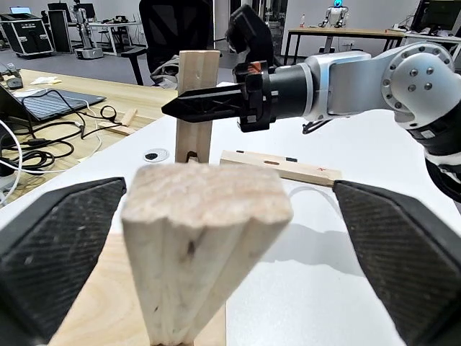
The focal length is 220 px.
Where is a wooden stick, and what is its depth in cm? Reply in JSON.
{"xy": [200, 223], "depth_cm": 6.1}
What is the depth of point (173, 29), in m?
1.548
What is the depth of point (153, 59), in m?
1.631
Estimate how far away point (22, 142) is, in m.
0.513
